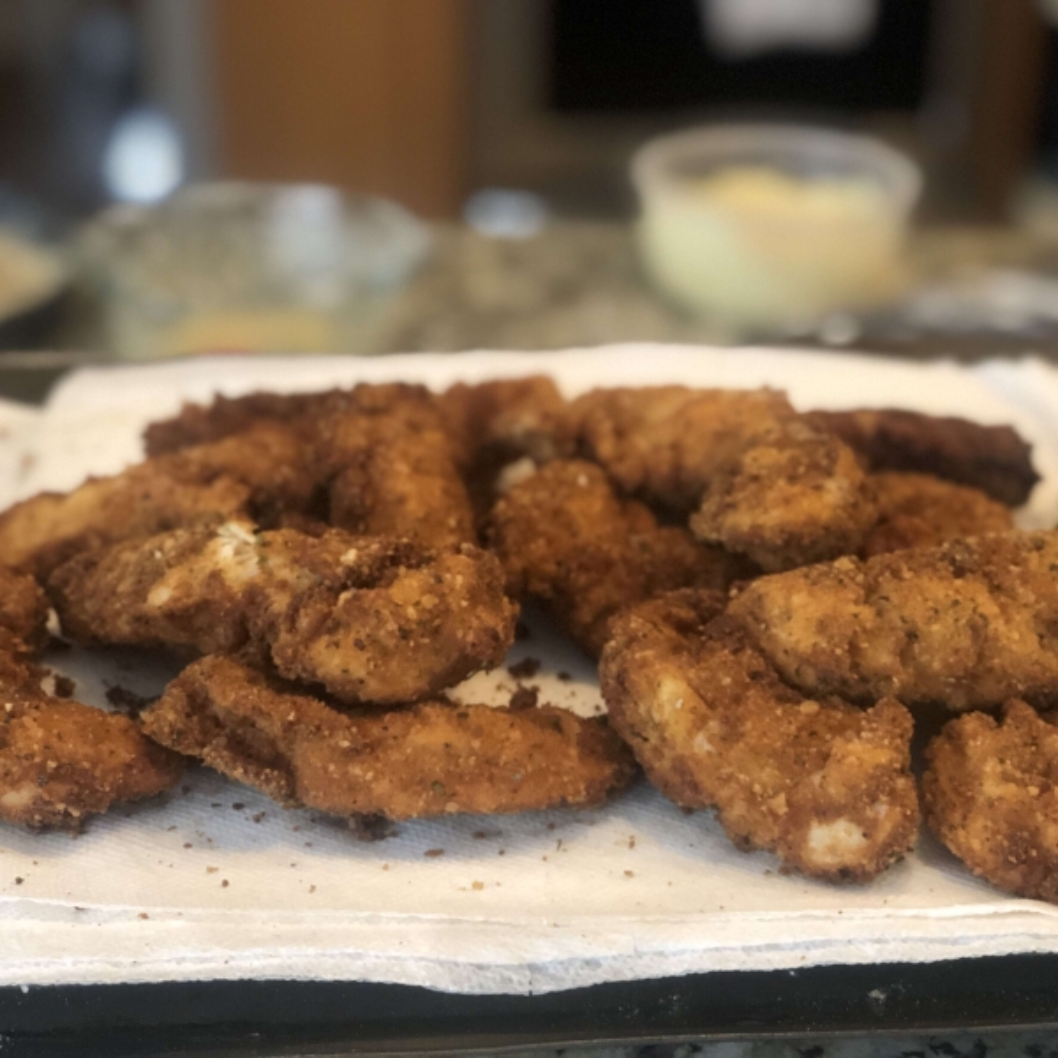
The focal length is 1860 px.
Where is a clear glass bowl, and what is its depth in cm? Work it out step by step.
Position in the image: (247, 270)
Opposite edges: (89, 281), (424, 256)
Apparent span = √((424 − 89)² + (281 − 256)²) = 336 px
Real span ≈ 19.0 cm
Distance from the camera = focal length × real span / apparent span = 1860 × 19.0 / 336 = 105.2 cm
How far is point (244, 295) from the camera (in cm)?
103.5
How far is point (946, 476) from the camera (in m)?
0.630
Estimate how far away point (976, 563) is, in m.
0.524
